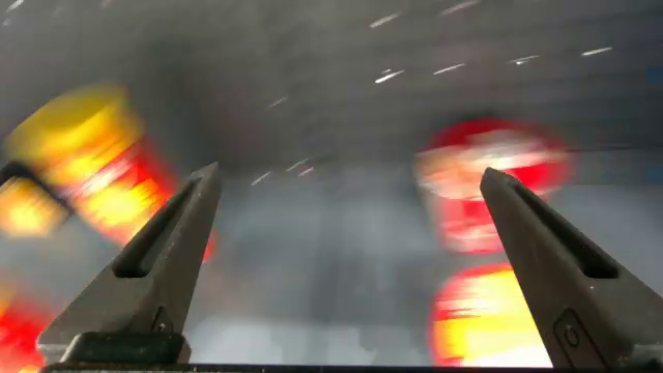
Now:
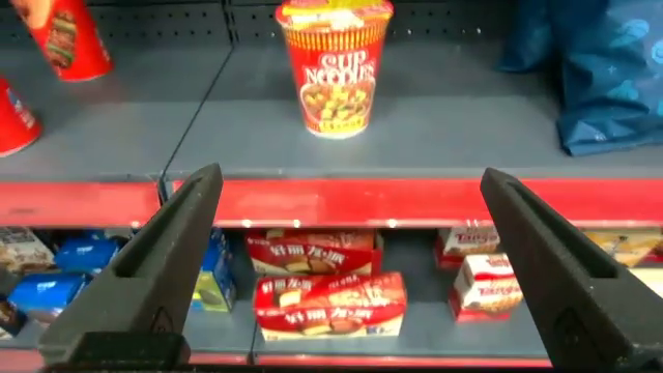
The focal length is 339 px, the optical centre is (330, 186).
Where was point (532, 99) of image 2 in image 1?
out of view
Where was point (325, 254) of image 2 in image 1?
out of view
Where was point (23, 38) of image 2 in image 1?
hidden
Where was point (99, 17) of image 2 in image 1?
hidden
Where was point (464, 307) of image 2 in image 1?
out of view
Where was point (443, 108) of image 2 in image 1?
out of view
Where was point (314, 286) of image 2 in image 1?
out of view
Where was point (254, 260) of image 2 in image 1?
out of view
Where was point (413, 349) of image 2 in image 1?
out of view
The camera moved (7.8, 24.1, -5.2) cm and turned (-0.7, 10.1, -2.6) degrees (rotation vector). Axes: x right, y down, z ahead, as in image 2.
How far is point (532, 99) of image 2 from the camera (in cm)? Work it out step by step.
Match in image 1: out of view, so can't triangulate
Depth by eye ≈ 35.6 cm
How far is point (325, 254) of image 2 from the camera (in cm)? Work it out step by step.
Match in image 1: out of view, so can't triangulate
Depth by eye ≈ 60.0 cm
